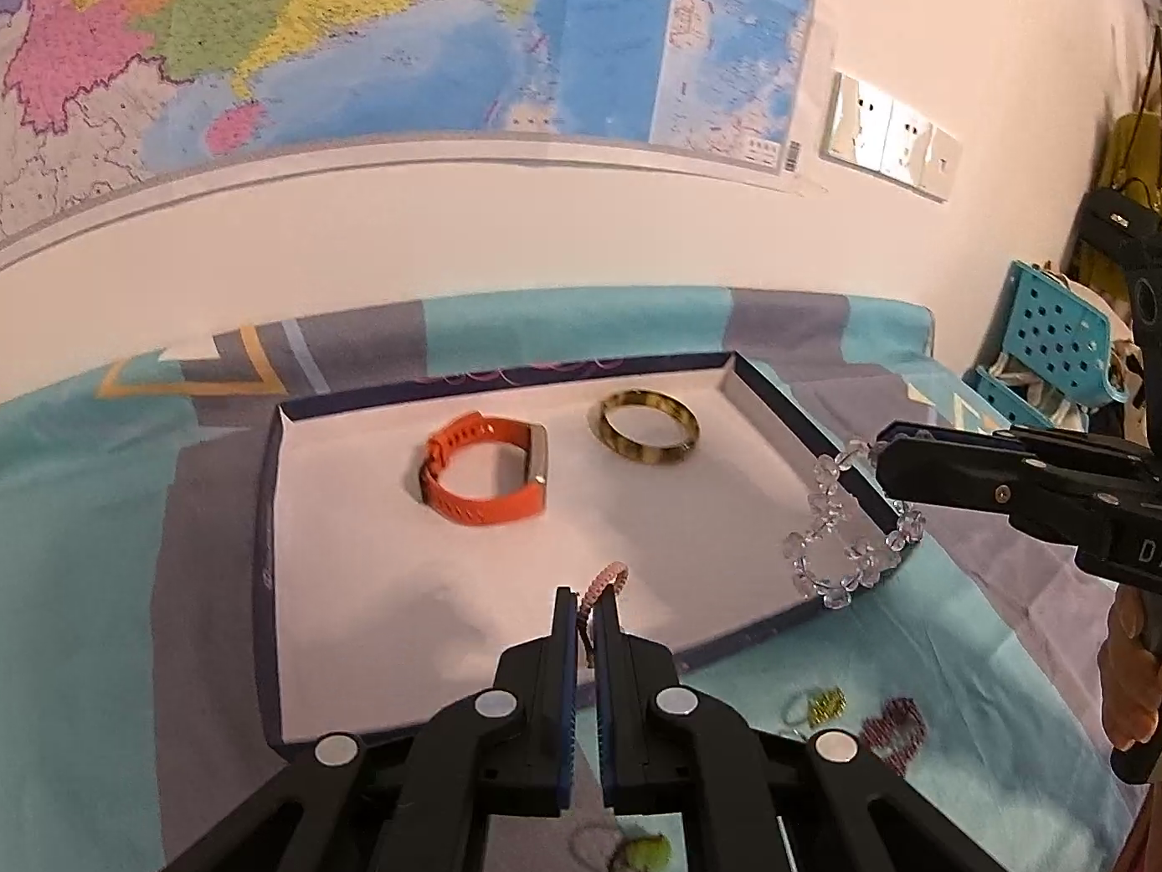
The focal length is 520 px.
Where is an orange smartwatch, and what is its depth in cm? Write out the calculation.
Location: (475, 428)
Opposite edges: (420, 468), (547, 468)
Apparent size = 547 − 420 = 127 px
True size ≈ 6.0 cm
Depth = focal length × true size ÷ apparent size = 520 × 6.0 ÷ 127 = 24.6 cm
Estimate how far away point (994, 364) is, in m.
0.71
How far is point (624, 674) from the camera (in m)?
0.09
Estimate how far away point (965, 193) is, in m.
0.45
